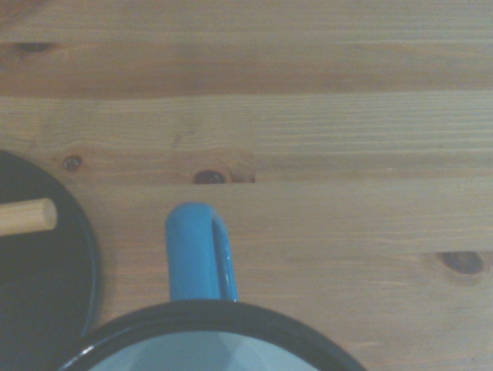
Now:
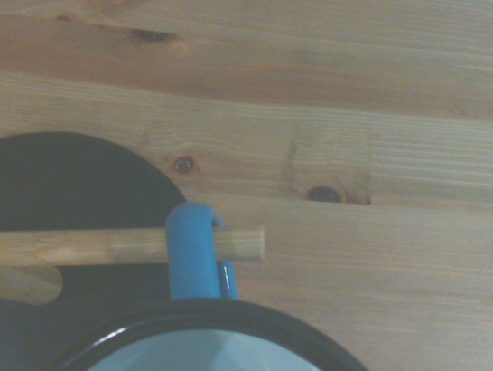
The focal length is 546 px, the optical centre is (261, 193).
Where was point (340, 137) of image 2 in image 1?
[223, 122]
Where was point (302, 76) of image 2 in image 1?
[183, 69]
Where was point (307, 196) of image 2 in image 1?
[193, 181]
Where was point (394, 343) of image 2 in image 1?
[283, 309]
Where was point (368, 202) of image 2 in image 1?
[253, 180]
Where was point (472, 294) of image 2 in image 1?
[357, 256]
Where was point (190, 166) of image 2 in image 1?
[78, 163]
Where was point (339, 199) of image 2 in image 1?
[225, 180]
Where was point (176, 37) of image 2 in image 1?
[58, 46]
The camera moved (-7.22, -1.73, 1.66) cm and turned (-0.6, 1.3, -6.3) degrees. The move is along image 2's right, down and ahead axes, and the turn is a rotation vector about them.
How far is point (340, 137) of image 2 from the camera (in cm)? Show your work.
In image 1: (223, 122)
Lens distortion: small
With the camera's turn undone = (223, 122) rotated by (0.6, -1.3, 6.3) degrees = (219, 112)
Disparity in x = 219 - 340 = -121 px
Pixels from centre = 219 - 261 = -42 px
Depth = (focal length × move right - pixels from centre × move ahead) / disparity = (546 × (-7.22) - (-42) × 1.66) / (-121) = (-3942.12 - (-69.72)) / (-121) = -3872.4 / (-121) = 32.0 cm
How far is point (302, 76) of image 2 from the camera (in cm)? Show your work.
In image 1: (183, 69)
Lens distortion: small
With the camera's turn undone = (183, 69) rotated by (0.6, -1.3, 6.3) degrees = (185, 54)
Disparity in x = 185 - 302 = -117 px
Pixels from centre = 185 - 261 = -76 px
Depth = (focal length × move right - pixels from centre × move ahead) / disparity = (546 × (-7.22) - (-76) × 1.66) / (-117) = (-3942.12 - (-126.16)) / (-117) = -3815.96 / (-117) = 32.6 cm
